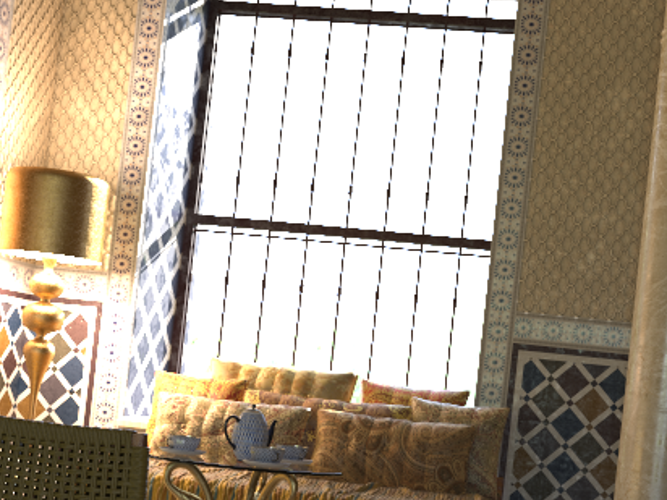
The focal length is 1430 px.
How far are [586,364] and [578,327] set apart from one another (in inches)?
11.3

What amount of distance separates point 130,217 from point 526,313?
3.26 metres

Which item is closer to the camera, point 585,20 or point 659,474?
point 659,474

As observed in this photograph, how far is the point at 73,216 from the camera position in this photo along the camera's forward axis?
10.6m

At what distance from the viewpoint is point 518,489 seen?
10.6 meters

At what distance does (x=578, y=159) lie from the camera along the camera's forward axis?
10843 millimetres

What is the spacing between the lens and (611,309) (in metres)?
10.6

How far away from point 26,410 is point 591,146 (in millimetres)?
4930

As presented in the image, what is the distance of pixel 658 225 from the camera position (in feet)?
32.1

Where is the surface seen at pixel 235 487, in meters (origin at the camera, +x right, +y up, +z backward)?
(-0.67, -1.63, -9.82)

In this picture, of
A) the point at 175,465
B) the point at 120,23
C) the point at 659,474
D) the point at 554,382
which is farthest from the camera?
the point at 120,23

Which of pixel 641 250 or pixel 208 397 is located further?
pixel 208 397

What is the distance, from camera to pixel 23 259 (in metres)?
11.6

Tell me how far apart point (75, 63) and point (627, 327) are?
4.90 m

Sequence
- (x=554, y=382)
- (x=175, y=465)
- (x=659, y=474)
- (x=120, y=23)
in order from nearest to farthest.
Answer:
(x=175, y=465)
(x=659, y=474)
(x=554, y=382)
(x=120, y=23)

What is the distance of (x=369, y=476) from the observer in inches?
399

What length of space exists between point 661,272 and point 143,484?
5866mm

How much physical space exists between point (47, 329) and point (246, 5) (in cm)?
355

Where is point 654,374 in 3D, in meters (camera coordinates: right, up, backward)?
(2.19, -0.84, -9.60)

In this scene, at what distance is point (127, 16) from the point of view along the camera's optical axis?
11881mm

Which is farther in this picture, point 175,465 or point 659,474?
point 659,474

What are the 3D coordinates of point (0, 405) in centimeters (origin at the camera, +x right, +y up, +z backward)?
(-258, -122, -1142)

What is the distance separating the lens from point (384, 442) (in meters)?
10.1
